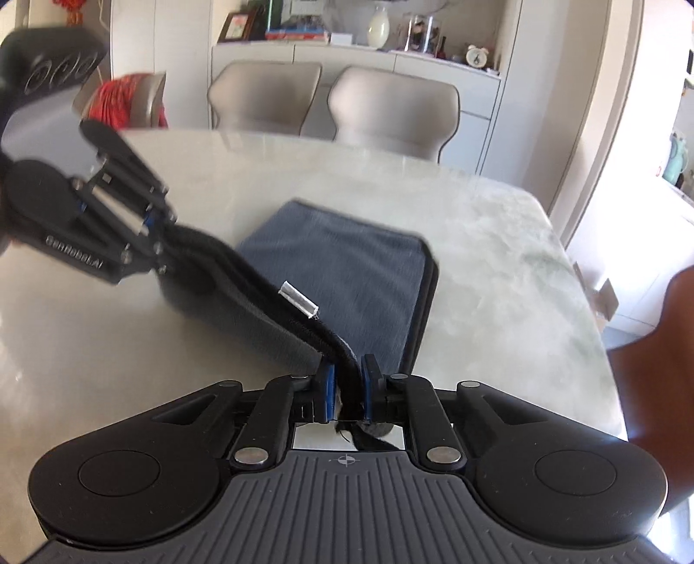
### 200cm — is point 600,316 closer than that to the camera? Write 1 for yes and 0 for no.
1

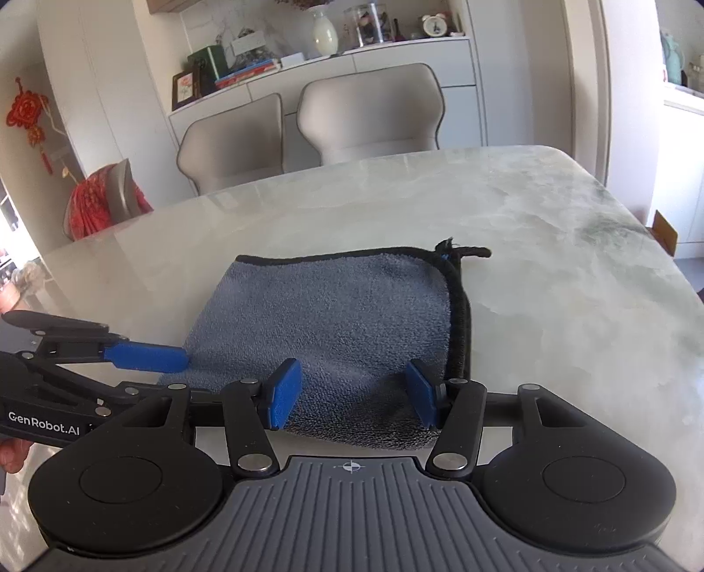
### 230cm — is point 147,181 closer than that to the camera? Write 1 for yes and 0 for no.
1

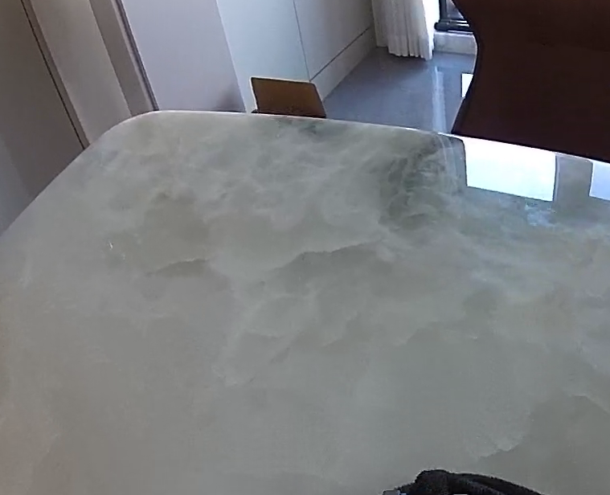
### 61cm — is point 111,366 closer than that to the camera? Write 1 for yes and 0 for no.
1

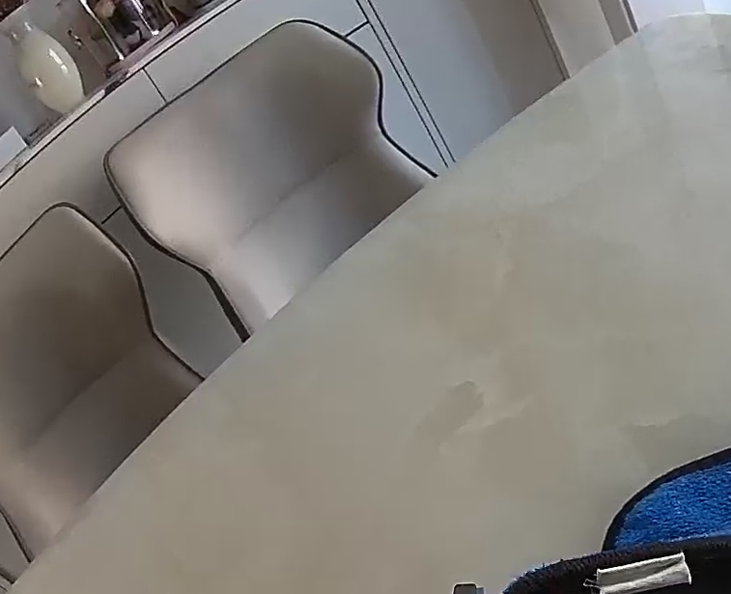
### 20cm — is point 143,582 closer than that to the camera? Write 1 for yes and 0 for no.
0

